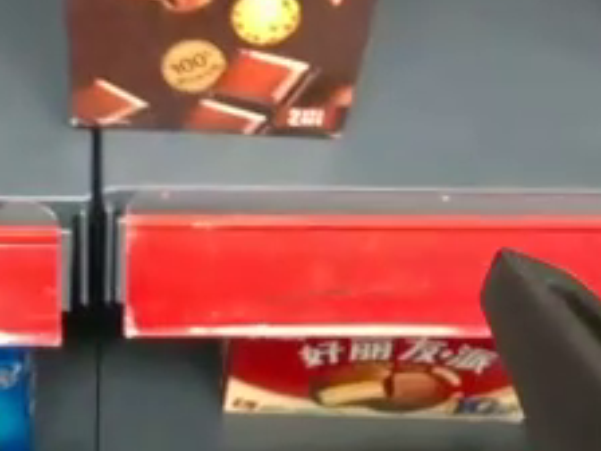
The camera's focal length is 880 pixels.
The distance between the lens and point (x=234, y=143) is 30.6 centimeters.
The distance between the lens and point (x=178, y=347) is 69.9 centimeters.
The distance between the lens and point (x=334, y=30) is 28.5 centimeters.
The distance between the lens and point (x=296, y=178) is 29.6 centimeters.
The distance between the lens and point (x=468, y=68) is 34.0 centimeters.
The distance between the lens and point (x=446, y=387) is 67.5 centimeters.
